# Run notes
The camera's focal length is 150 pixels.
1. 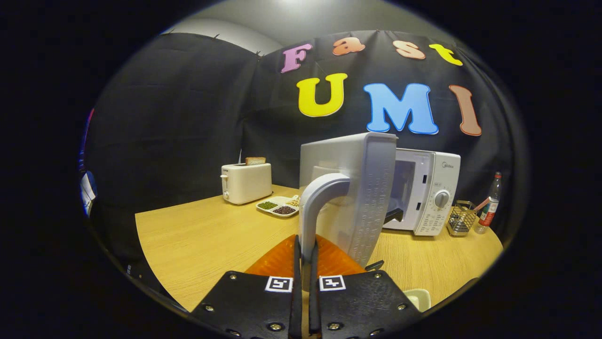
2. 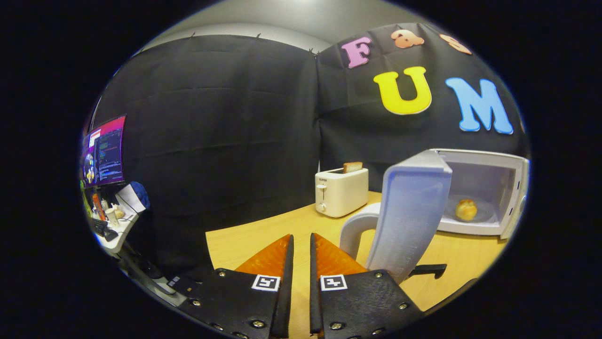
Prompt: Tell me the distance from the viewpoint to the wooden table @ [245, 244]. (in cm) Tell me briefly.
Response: It's 33.0 cm away.

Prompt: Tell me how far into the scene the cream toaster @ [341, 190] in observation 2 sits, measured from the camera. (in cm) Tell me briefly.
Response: Its depth is about 45.8 cm.

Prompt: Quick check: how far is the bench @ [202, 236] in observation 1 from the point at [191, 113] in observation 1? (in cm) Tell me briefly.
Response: Estimated: 77.7 cm.

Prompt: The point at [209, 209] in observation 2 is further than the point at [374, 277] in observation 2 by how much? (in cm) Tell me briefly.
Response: That's about 57.6 cm.

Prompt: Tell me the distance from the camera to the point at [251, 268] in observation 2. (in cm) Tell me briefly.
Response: Roughly 7.7 cm from the viewpoint.

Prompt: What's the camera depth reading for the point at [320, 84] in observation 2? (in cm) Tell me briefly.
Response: I'd estimate 90.0 cm.

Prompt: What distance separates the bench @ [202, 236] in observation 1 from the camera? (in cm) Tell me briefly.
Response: Roughly 29.9 cm from the viewpoint.

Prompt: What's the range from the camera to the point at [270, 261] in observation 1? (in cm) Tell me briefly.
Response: It's 9.1 cm away.

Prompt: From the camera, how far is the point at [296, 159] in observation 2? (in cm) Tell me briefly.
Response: Somewhere near 88.0 cm.

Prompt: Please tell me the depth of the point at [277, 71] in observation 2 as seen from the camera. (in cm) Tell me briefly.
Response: Depth: 71.8 cm.

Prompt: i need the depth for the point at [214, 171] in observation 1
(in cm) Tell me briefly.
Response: The point at [214, 171] in observation 1 sits about 84.4 cm away.

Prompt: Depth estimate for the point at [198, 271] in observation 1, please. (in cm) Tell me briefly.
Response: About 17.2 cm.

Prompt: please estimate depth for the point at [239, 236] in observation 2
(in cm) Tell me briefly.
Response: 36.6 cm, roughly.

